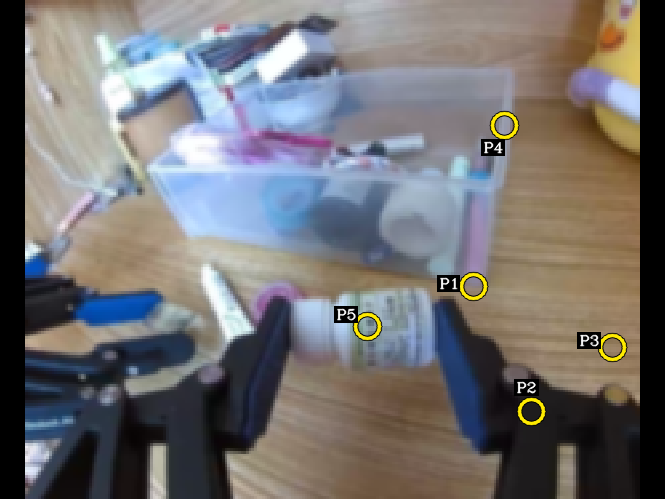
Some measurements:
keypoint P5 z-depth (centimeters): 11
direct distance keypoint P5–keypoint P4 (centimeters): 13
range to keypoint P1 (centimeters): 19
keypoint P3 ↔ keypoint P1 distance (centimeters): 9
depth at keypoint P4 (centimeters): 16
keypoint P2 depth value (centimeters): 6
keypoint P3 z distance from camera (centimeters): 13
